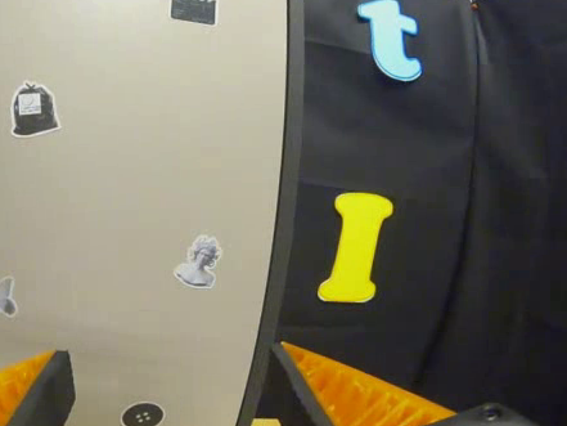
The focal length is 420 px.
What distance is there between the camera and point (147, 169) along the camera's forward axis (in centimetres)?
29.1

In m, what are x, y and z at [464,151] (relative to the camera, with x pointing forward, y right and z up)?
(1.020, 0.495, 0.165)

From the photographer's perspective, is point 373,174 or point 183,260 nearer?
point 183,260

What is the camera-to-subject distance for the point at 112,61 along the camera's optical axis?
0.275 meters

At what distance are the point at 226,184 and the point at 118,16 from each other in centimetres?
17.9

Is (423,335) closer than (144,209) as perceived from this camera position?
No

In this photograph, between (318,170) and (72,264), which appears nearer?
(72,264)

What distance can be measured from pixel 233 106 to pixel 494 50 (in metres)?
0.998

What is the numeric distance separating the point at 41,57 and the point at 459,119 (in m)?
1.022

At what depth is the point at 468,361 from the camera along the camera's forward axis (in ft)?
3.018

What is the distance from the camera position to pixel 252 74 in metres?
0.319

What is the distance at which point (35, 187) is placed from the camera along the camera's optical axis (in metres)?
0.260

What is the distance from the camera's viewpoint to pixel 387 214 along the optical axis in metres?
0.978

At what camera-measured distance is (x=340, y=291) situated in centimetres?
96.1

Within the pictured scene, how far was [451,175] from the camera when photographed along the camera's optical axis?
39.88 inches

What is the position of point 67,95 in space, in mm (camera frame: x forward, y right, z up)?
(264, -159, 99)

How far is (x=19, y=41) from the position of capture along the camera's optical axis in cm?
24.4

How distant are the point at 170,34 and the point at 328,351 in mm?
894

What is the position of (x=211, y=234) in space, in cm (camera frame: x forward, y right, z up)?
(31.4, -5.5, -1.9)

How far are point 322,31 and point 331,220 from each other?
0.511 metres

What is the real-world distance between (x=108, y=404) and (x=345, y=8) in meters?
1.052
